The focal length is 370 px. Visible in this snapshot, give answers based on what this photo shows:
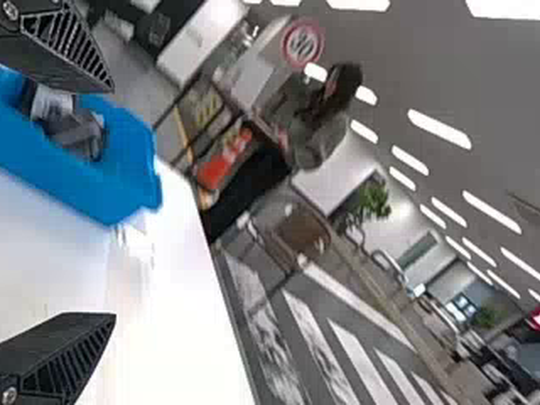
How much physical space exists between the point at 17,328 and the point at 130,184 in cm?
30.7

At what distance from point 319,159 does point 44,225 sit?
1783 mm

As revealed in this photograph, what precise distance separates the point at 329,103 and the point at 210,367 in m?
1.869

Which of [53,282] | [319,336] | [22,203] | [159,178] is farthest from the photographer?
[319,336]

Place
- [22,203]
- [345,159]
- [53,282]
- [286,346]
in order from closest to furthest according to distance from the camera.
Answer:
[53,282] < [22,203] < [286,346] < [345,159]

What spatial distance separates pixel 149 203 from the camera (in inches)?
17.73

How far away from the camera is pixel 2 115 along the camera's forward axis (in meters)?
0.355

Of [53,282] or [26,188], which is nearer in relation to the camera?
[53,282]

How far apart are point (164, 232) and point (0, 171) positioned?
0.259 m

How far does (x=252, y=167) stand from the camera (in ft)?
6.759

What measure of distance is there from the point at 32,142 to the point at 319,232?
2.468 meters

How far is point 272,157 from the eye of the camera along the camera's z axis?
2.043m

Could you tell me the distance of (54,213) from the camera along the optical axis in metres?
0.416

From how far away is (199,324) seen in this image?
18.75 inches

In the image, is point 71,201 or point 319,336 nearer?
point 71,201

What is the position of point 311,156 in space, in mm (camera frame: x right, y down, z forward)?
(225, -257, 2047)

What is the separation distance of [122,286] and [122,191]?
11.2cm

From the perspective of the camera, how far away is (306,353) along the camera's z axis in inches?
102.12

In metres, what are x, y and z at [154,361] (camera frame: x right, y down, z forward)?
(-0.117, 0.161, 0.362)

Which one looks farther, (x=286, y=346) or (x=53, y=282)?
(x=286, y=346)

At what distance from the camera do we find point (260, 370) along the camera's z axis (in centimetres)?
198.9

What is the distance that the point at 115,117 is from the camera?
2.147 feet

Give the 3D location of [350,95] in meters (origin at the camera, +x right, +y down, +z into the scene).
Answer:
(0.450, -0.607, 2.095)
